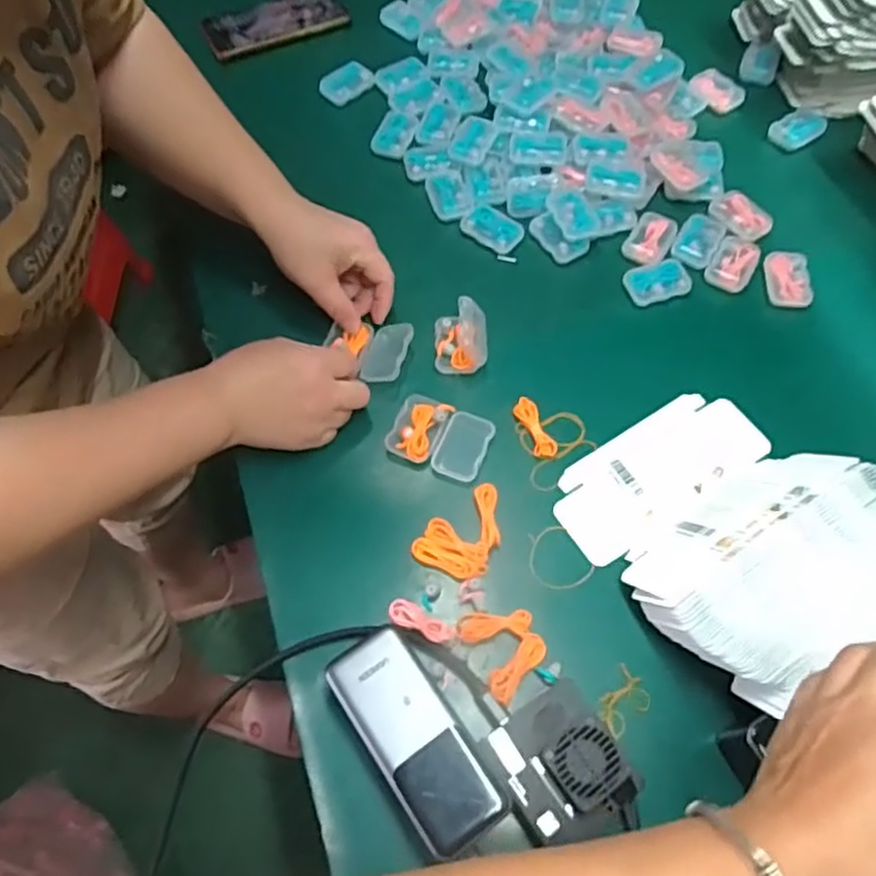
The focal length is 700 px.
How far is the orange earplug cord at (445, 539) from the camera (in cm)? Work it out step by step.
Endpoints: (479, 484), (478, 578)
Physical span ~ 7.0 cm
Span in pixels = sqrt((479 - 478)**2 + (578 - 484)**2) = 94 px
Depth = focal length * physical span / span in pixels = 700 * 7.0 / 94 = 52.1 cm
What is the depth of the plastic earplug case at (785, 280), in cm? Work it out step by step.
Endpoints: (787, 252), (787, 308)
Physical span ~ 5.2 cm
Span in pixels = 308 - 252 = 56 px
Depth = focal length * physical span / span in pixels = 700 * 5.2 / 56 = 65.0 cm
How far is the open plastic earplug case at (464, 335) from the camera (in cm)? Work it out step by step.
Endpoints: (462, 295), (462, 374)
Physical span ~ 6.7 cm
Span in pixels = 374 - 295 = 79 px
Depth = focal length * physical span / span in pixels = 700 * 6.7 / 79 = 59.4 cm
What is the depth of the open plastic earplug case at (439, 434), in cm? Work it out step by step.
Endpoints: (395, 418), (486, 456)
Physical span ~ 7.9 cm
Span in pixels = sqrt((486 - 395)**2 + (456 - 418)**2) = 99 px
Depth = focal length * physical span / span in pixels = 700 * 7.9 / 99 = 55.9 cm
